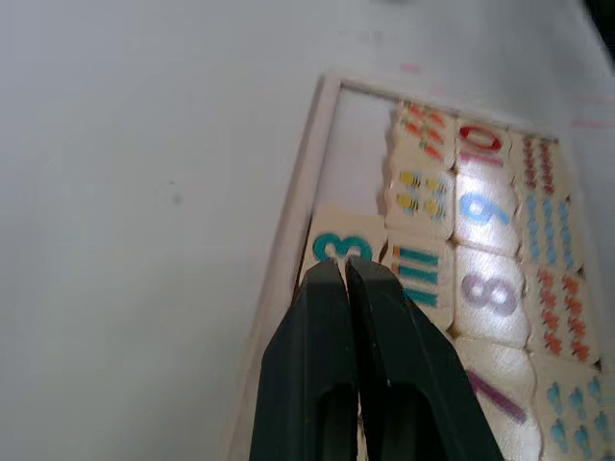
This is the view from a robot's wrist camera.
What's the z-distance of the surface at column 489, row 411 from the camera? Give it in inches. It's roughly 4.6in from the lens.
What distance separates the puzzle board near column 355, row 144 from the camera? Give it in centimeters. The puzzle board near column 355, row 144 sits about 16.8cm away.
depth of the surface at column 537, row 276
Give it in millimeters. Maybe 145mm.
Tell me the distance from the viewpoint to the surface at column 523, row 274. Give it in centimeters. About 14.5cm.
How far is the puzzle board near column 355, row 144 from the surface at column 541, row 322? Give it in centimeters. Best guess: 10.1cm.
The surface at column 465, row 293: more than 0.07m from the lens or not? Yes.
